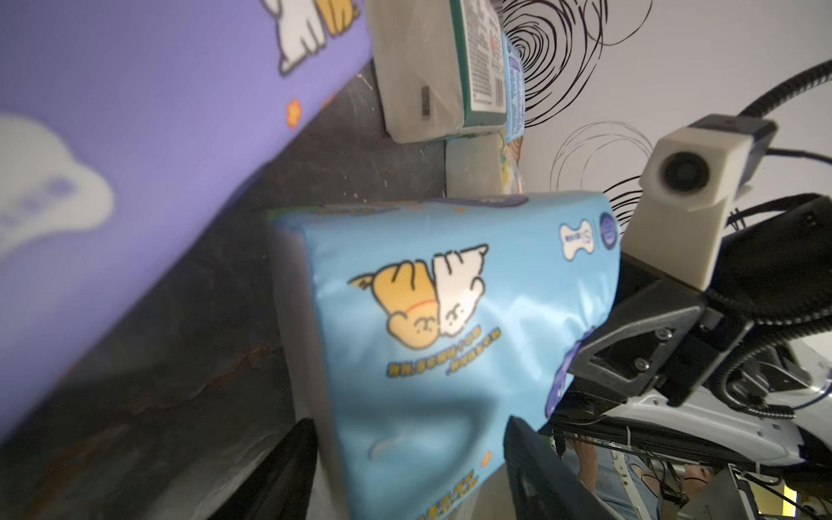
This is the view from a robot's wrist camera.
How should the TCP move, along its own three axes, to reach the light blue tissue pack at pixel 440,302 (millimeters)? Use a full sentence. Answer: Getting the fingertips onto the light blue tissue pack at pixel 440,302 requires moving 7 mm right, 43 mm up and 4 mm forward.
